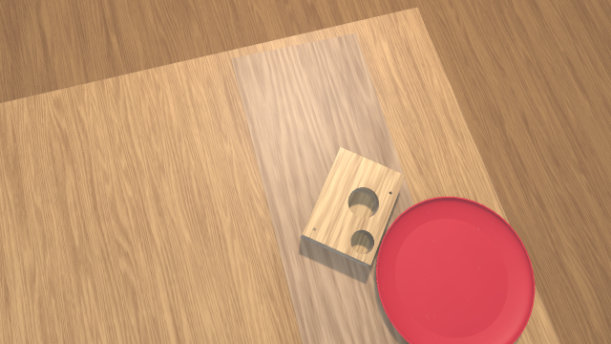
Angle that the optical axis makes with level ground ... 75°
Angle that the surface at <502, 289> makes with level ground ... 0°
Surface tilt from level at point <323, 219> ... 0°
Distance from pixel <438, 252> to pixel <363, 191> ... 6 inches
